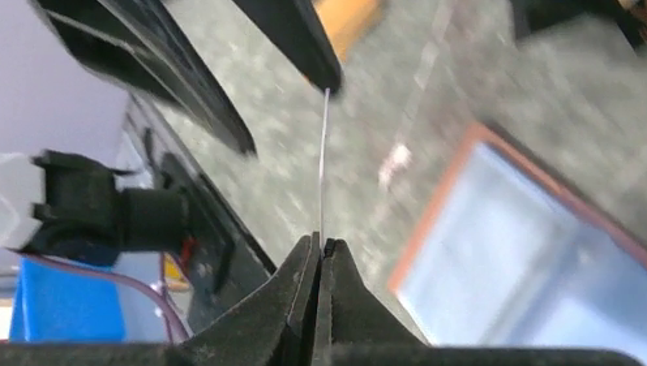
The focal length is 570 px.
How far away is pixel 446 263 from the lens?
0.266m

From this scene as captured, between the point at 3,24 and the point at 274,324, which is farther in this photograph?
the point at 3,24

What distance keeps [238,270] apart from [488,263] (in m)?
0.273

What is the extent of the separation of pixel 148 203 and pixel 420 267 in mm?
322

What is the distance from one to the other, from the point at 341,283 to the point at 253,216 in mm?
362

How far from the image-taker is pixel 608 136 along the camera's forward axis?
0.214m

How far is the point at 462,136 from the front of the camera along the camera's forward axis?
277 mm

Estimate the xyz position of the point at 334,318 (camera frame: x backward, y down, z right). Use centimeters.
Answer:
(-8.9, 2.1, 0.2)

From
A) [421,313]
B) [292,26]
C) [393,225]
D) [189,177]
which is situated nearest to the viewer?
[292,26]

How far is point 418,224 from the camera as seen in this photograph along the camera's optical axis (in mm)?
293

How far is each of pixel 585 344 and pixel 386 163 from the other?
14.9 cm

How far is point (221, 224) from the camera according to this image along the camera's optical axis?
508 mm

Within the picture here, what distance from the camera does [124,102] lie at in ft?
2.582

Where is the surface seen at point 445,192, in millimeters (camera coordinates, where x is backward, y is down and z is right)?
(-273, 4, 59)

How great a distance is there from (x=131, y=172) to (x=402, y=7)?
0.506 m

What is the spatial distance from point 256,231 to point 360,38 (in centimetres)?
18.2

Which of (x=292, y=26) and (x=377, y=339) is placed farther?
(x=292, y=26)

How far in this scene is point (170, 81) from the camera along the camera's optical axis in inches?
7.11

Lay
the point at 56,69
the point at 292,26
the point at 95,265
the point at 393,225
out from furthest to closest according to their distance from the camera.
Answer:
the point at 56,69 > the point at 95,265 > the point at 393,225 > the point at 292,26

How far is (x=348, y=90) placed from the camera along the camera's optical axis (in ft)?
1.183

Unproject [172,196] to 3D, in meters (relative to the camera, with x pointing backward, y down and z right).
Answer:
(-0.546, 0.012, -0.143)

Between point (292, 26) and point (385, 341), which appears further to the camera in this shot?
point (292, 26)

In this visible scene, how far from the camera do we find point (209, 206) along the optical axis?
53.5 cm
